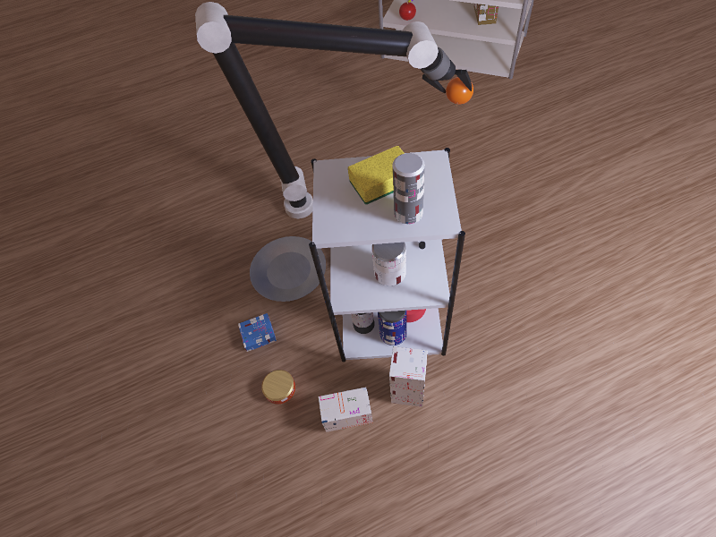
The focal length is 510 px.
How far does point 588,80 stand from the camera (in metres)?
1.903

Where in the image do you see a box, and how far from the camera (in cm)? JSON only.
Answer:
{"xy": [257, 332], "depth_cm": 141.9}

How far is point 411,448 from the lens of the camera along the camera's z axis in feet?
4.086

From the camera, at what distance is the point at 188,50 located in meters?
2.218

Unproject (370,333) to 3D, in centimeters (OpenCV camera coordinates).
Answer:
(3.6, 18.0, 140.6)

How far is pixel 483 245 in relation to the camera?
1.547 metres

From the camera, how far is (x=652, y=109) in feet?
5.892

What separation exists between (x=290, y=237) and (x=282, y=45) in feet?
1.987

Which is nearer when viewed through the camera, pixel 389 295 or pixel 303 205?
pixel 389 295

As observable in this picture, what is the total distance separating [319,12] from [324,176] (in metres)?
1.609

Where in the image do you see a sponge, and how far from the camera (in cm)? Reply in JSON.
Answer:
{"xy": [374, 175], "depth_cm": 94.6}

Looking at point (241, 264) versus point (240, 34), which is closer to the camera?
point (240, 34)

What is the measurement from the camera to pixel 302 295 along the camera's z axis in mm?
1483

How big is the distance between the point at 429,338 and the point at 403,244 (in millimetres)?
386

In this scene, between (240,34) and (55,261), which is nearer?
(240,34)

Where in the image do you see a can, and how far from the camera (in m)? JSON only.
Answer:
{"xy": [389, 262], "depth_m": 1.085}

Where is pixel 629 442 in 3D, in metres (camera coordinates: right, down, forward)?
(0.648, 0.415, 1.212)

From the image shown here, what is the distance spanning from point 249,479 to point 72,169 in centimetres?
134.2

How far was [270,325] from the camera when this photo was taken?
142.8cm

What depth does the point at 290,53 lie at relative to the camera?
214.7cm
